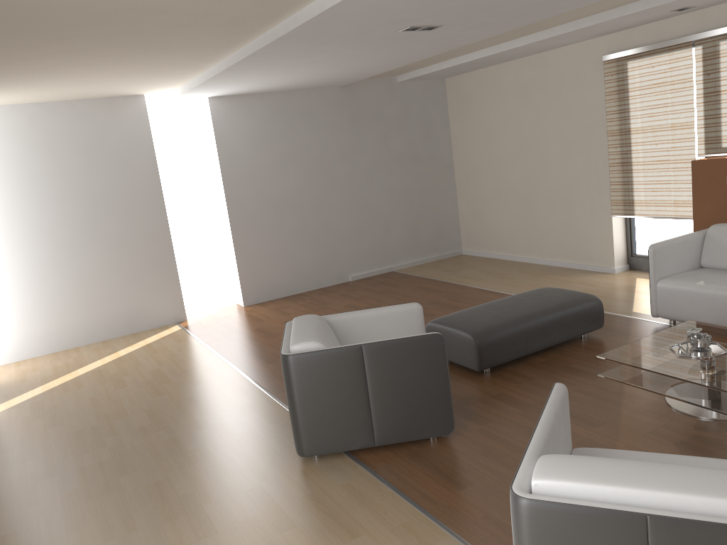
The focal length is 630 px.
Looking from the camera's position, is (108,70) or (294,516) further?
(108,70)

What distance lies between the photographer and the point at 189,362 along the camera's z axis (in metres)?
5.75

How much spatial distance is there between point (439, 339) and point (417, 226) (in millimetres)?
5494

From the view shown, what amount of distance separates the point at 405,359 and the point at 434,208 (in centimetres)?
573

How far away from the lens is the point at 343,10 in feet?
12.2

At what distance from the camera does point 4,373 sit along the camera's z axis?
6.20 m

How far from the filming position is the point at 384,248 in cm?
863

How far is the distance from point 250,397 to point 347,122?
14.9 ft

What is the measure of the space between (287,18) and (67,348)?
4553 millimetres

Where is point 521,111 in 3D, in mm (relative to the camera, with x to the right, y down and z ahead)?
(1928, -1963, 7686)

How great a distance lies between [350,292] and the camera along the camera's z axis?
773 cm

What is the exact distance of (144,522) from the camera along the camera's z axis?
125 inches

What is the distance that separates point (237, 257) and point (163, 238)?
90cm

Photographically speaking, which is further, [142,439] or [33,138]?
[33,138]

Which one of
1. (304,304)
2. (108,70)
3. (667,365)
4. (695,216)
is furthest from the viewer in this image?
(304,304)

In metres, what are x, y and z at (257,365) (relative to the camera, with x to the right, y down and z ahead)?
(-0.91, 0.80, 5.41)

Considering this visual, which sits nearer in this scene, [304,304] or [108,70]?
[108,70]

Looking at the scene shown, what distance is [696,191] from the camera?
583 cm

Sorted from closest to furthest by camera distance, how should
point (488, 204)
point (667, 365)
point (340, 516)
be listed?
point (340, 516), point (667, 365), point (488, 204)

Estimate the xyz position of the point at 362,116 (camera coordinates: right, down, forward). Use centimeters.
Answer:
(-1, -205, 825)

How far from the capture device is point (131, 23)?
371cm

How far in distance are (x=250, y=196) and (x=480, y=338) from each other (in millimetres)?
4129

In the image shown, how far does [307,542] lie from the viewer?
2841 mm
